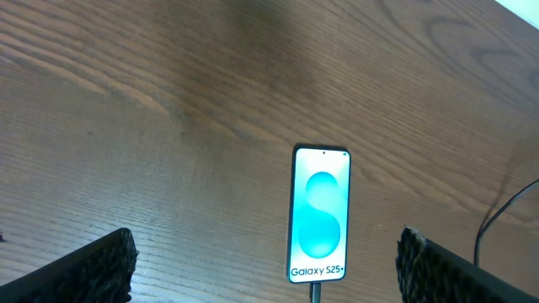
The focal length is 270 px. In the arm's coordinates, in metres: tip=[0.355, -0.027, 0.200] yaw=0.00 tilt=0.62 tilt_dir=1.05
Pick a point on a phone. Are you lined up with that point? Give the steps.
Phone: at (321, 161)
Going straight down, the gripper lands at: (205, 197)
Gap right in the picture ≈ 0.132 m
Gap up in the picture ≈ 0.040 m
Picture right, in the arm's axes = (cos(yaw), sin(yaw)) = (cos(0.00), sin(0.00)) = (1.000, 0.000)
Picture up, in the arm's axes = (-sin(yaw), cos(yaw)) = (0.000, 1.000)
Move = gap right · picture right + gap up · picture up = 0.132 · (1.000, 0.000) + 0.040 · (0.000, 1.000) = (0.132, 0.040) m
Target = tip + move = (0.355, -0.027) + (0.132, 0.040) = (0.487, 0.013) m
Length of the move = √(0.132² + 0.040²) = 0.138 m
Lined up (within 0.02 m)? 0.138 ≥ 0.02, so no
